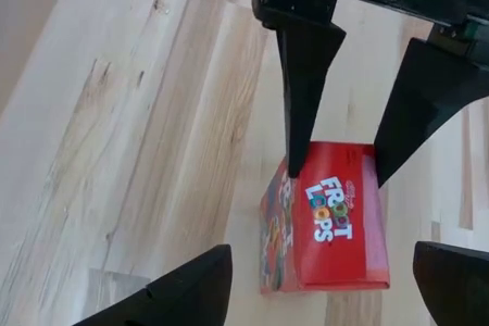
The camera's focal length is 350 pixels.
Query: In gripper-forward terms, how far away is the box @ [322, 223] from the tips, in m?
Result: around 0.051 meters
